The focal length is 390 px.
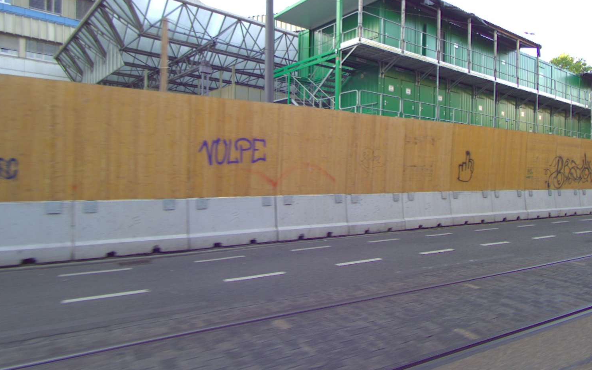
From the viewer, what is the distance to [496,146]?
13.1 m

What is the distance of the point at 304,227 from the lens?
922 centimetres

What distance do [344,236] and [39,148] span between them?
6519 millimetres

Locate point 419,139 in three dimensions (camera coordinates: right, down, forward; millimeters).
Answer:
(3528, -1263, 11225)

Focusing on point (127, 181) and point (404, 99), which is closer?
point (127, 181)

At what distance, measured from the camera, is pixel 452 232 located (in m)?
10.1

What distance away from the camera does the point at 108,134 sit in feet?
23.2

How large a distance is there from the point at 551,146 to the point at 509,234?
24.3 ft

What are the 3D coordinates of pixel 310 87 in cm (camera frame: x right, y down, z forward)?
(69, -442, 1823)

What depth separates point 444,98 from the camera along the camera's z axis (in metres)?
19.4

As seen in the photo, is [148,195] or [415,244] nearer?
[148,195]

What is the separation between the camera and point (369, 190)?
10450mm

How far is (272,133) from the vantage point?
8746mm

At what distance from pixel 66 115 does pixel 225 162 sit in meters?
3.01

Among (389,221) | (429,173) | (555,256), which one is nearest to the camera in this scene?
(555,256)

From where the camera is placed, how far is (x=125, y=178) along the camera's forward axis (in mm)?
7310

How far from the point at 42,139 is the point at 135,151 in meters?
1.49

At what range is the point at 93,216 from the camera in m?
7.04

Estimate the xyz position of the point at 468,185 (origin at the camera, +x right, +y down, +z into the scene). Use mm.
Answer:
(5484, 6, 12524)

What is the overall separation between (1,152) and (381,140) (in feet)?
26.9

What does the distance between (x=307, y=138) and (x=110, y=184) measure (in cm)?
436

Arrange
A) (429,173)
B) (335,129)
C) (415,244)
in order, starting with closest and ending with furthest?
(415,244)
(335,129)
(429,173)

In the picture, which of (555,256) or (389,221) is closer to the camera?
(555,256)
